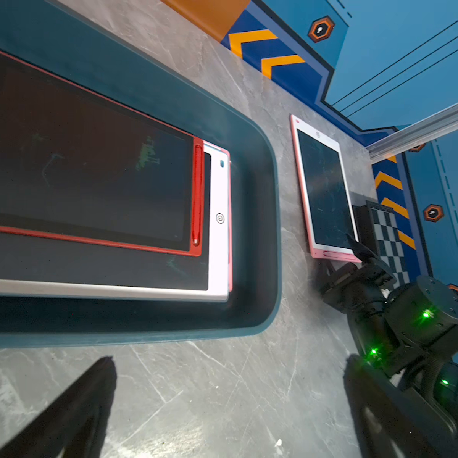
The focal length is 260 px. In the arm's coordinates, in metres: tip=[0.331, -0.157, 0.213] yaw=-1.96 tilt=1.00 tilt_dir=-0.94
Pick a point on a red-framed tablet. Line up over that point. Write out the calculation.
Red-framed tablet: at (63, 158)
Where the gripper would land: (105, 340)
Gap right in the image ≈ -0.058 m
Gap up in the image ≈ 0.147 m
Image right, in the arm's axes = (cos(yaw), sin(yaw)) = (cos(-1.96), sin(-1.96)) = (-0.379, -0.925)
Image up, in the arm's axes = (-sin(yaw), cos(yaw)) = (0.925, -0.379)
Move = gap right × image right + gap up × image up = -0.058 × (-0.379, -0.925) + 0.147 × (0.925, -0.379) = (0.158, -0.002) m
Target = tip + move = (0.331, -0.157) + (0.158, -0.002) = (0.489, -0.159) m
Distance to move = √(0.158² + (-0.002)²) = 0.158 m
Already lined up (within 0.02 m)? 0.158 ≥ 0.02, so no
